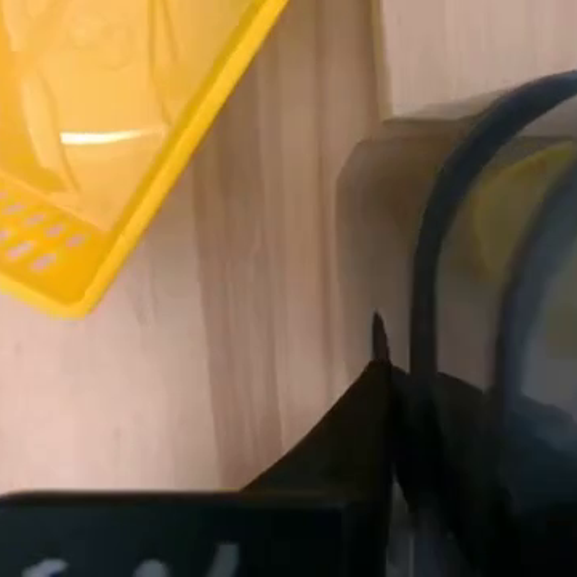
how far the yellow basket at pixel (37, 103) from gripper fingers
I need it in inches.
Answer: ~6.8 inches
